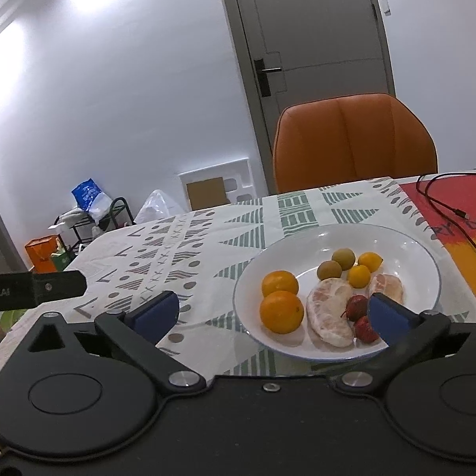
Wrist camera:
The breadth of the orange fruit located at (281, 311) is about 41 mm.
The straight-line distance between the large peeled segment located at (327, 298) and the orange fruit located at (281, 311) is 50 mm.
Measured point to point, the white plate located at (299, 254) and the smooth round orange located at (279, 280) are 69 mm apart.
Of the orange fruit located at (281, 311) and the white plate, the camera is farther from the white plate.
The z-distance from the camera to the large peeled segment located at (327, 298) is 277 mm.
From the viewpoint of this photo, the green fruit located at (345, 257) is 324 mm away.
